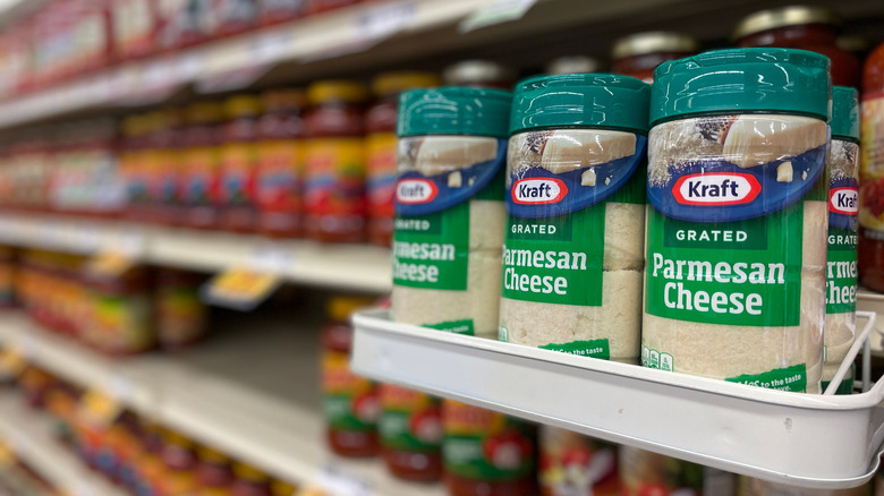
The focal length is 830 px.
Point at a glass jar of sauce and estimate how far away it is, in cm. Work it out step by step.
Pixel: (385, 147)
Opposite edges: (372, 242), (397, 73)
Apparent span = sqrt((397 - 372)**2 + (242 - 73)**2) = 171 px
Real span ~ 15.4 cm
Depth = focal length * real span / apparent span = 830 * 15.4 / 171 = 74.7 cm
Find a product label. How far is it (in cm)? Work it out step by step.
Pixel: (731, 217)
Opposite edges: (704, 322), (758, 116)
Apparent span = sqrt((758 - 704)**2 + (322 - 116)**2) = 213 px
Real span ~ 8.5 cm
Depth = focal length * real span / apparent span = 830 * 8.5 / 213 = 33.1 cm
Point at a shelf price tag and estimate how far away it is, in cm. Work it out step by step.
Pixel: (240, 288)
Opposite edges: (201, 294), (281, 281)
Apparent span = sqrt((281 - 201)**2 + (294 - 281)**2) = 81 px
Real span ~ 8.0 cm
Depth = focal length * real span / apparent span = 830 * 8.0 / 81 = 82.0 cm
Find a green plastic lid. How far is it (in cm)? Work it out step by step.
Pixel: (741, 84)
Opposite edges: (651, 91), (830, 79)
Apparent span = sqrt((830 - 651)**2 + (91 - 79)**2) = 179 px
Real span ~ 7.1 cm
Depth = focal length * real span / apparent span = 830 * 7.1 / 179 = 32.9 cm
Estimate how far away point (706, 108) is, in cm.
33.4
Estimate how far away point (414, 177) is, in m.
0.44
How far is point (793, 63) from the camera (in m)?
0.33
